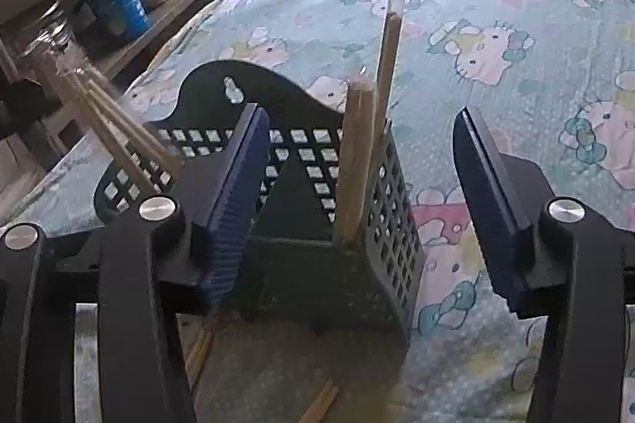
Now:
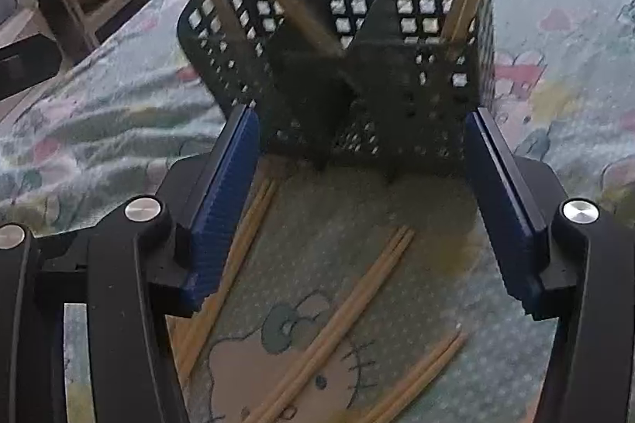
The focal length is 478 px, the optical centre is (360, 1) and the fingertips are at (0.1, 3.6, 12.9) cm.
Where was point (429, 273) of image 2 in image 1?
out of view
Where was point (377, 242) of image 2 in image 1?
[305, 396]
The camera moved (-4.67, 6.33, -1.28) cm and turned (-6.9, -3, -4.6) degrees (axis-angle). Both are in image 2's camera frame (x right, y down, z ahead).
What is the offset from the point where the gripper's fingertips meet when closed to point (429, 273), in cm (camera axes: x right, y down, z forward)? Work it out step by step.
Match in image 1: out of view, so can't triangulate
Depth ≈ 21.8 cm
Right of the camera ≈ 3.6 cm
Down from the camera ≈ 14.2 cm
Offset = (right, down, depth) − fingertips = (3.6, 14.2, 21.8) − (0.1, 3.6, 12.9) = (3.5, 10.6, 8.9) cm
Would the fingertips close on that exact spot? no
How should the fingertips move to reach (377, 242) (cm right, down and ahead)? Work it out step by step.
Match in image 1: (305, 396)
Lens distortion: too large to triangulate
Depth ≈ 24.3 cm
Right of the camera ≈ 1.0 cm
Down from the camera ≈ 13.5 cm
Offset = (right, down, depth) − fingertips = (1.0, 13.5, 24.3) − (0.1, 3.6, 12.9) = (0.9, 9.9, 11.4) cm
Would the fingertips close on that exact spot? no
